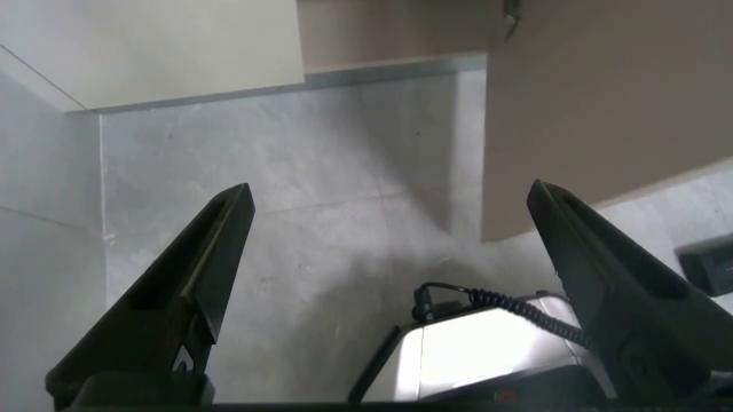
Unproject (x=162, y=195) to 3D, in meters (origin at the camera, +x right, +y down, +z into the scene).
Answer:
(-0.408, -0.027, 0.747)

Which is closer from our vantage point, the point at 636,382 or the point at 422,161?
the point at 636,382

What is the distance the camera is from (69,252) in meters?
0.612

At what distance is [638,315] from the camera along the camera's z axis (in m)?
0.080

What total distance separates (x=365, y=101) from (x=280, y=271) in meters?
0.416

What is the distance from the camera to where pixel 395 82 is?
855 mm

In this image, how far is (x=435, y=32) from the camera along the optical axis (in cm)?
74.3

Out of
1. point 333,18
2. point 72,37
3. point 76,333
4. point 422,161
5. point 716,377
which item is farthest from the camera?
point 422,161

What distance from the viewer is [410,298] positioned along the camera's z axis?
757 millimetres

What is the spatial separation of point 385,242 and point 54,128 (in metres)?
0.613

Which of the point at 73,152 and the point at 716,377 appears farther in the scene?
the point at 73,152

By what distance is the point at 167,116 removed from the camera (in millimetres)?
778

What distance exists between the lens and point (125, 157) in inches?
29.60

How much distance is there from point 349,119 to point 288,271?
0.354 meters

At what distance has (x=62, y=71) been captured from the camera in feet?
1.791

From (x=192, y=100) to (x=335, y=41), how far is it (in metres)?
0.324

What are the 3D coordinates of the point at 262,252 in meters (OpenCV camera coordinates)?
(-0.204, 0.088, 0.746)

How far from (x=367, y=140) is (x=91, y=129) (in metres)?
0.547

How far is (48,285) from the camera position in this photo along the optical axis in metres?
0.558

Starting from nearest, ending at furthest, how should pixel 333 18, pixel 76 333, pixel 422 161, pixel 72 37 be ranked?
1. pixel 72 37
2. pixel 76 333
3. pixel 333 18
4. pixel 422 161

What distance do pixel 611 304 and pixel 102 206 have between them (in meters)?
0.852

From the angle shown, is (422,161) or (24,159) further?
(422,161)

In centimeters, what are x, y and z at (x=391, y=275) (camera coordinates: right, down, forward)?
(5.4, 13.7, 76.4)
